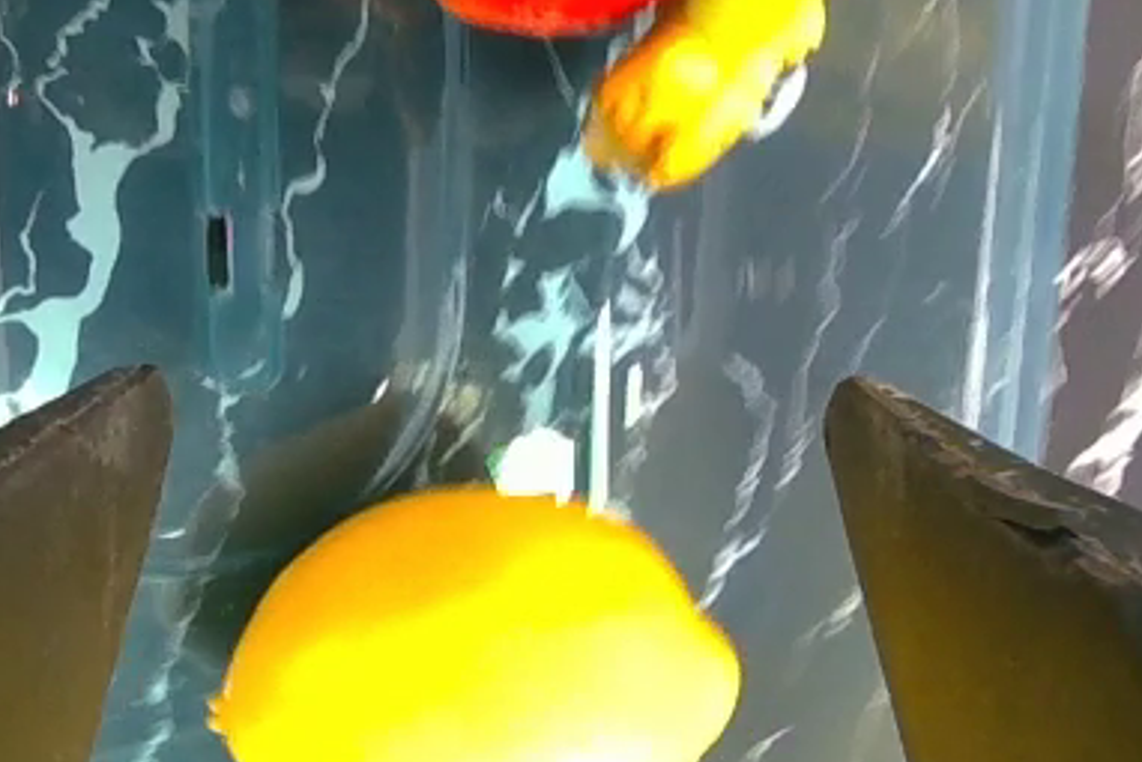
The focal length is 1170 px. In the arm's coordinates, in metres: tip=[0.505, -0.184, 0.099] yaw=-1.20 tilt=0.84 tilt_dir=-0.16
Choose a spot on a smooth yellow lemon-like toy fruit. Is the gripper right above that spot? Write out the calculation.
Smooth yellow lemon-like toy fruit: at (485, 682)
Where the gripper would land: (282, 295)
Error right in the picture ≈ 0.009 m
Error up in the picture ≈ -0.049 m
Picture right, in the arm's axes = (cos(yaw), sin(yaw)) = (cos(-1.20), sin(-1.20)) = (0.362, -0.932)
Picture up, in the arm's axes = (-sin(yaw), cos(yaw)) = (0.932, 0.362)
Move = error right × picture right + error up × picture up = 0.009 × (0.362, -0.932) + (-0.049) × (0.932, 0.362) = (-0.042, -0.026) m
New position = tip + move = (0.505, -0.184) + (-0.042, -0.026) = (0.463, -0.210) m
Length of the move = √((-0.042)² + (-0.026)²) = 0.049 m
Lined up (within 0.02 m)? 0.049 ≥ 0.02, so no
